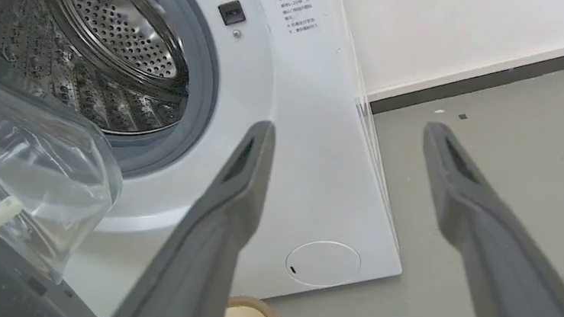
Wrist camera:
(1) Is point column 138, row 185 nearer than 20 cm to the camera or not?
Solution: No.
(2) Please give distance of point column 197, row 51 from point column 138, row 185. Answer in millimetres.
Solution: 223 mm.
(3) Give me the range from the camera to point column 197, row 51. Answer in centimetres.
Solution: 40.8 cm.
